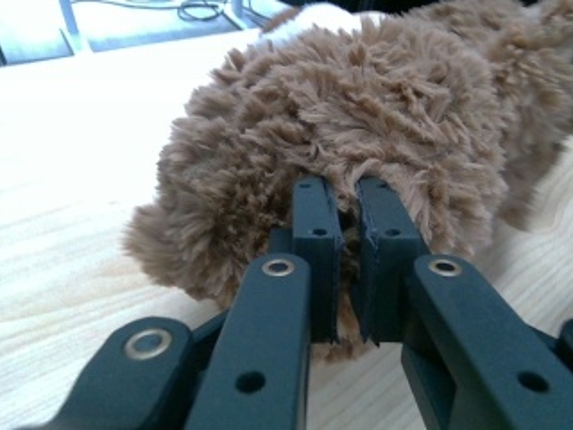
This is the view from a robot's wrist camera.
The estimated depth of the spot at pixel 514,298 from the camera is 25.5 cm.
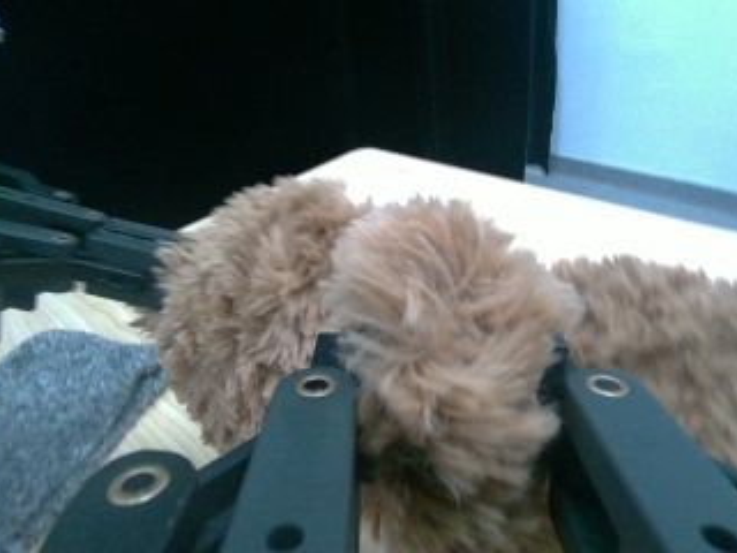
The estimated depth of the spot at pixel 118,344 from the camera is 36.0 cm.
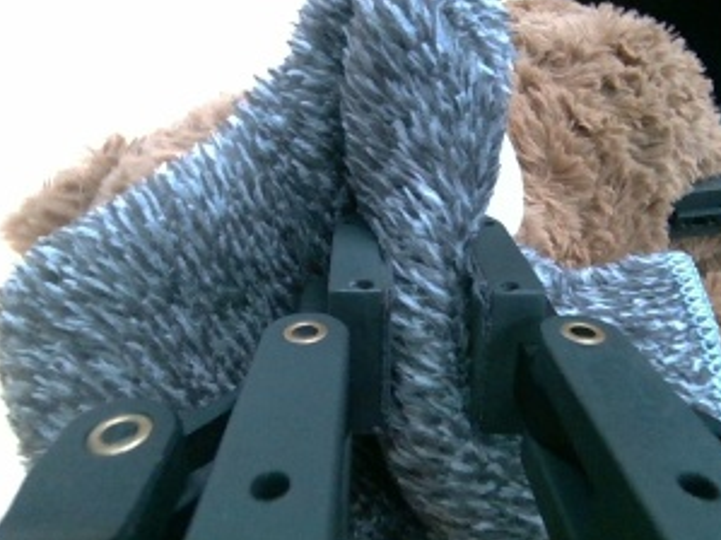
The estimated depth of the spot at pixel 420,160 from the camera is 9.6 cm.
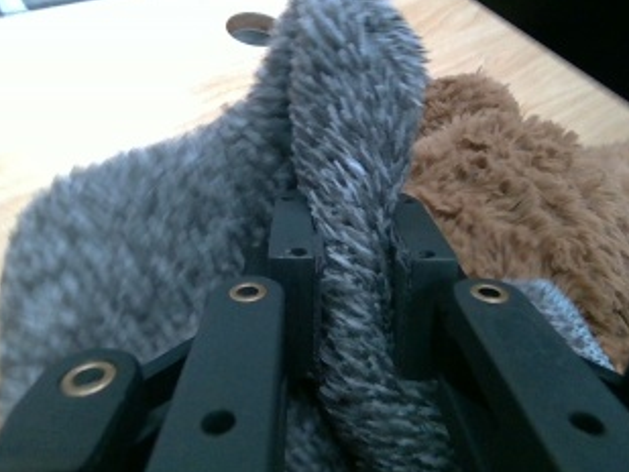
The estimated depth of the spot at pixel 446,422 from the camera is 7.9 cm.
